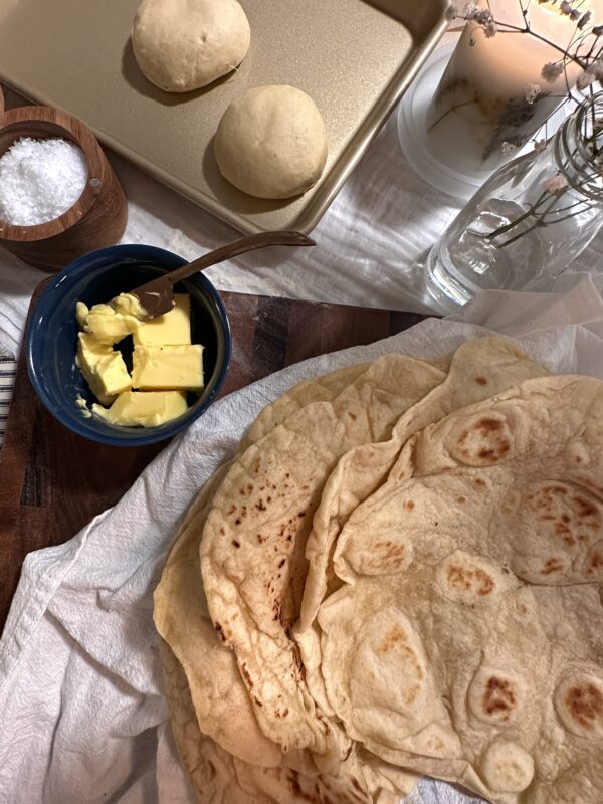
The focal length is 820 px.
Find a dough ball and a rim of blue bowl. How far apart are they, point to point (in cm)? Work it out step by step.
Dough ball: at (271, 142), depth ≈ 44.9 cm
Rim of blue bowl: at (77, 273), depth ≈ 42.6 cm
Offset in the image plane ≈ 12.5 cm
Depth offset = 44.9 − 42.6 = 2.3 cm
Total distance = √(offset in the image plane² + depth offset²) = √(12.5² + 2.3²) = 12.7 cm
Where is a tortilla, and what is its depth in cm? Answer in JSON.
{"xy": [217, 661], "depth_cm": 37.9}
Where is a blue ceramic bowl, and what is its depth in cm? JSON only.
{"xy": [104, 287], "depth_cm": 44.3}
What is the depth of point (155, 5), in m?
0.470
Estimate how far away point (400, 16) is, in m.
0.503
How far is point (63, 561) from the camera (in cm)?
43.0
